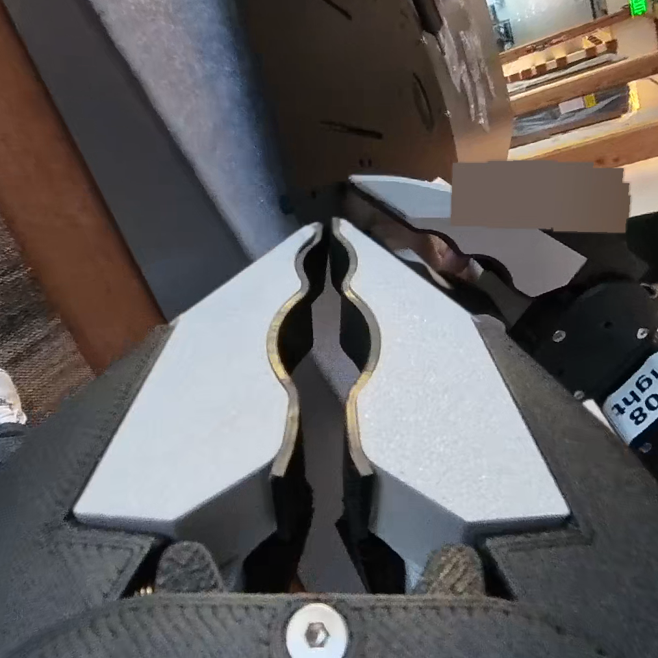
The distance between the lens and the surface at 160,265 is 119 mm.
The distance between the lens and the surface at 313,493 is 164 mm.
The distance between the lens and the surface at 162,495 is 70 mm.
